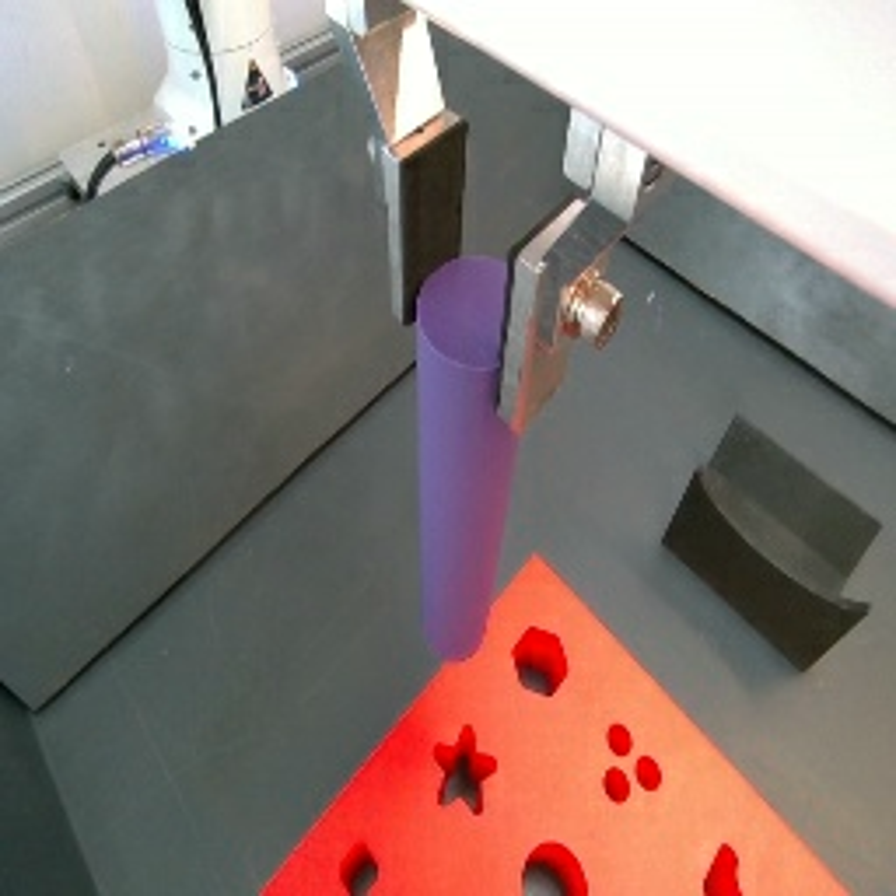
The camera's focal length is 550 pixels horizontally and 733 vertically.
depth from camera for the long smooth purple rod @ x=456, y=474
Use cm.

17.3 centimetres

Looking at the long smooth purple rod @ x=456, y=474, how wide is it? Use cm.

3.1 centimetres

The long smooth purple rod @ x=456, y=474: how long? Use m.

0.154 metres

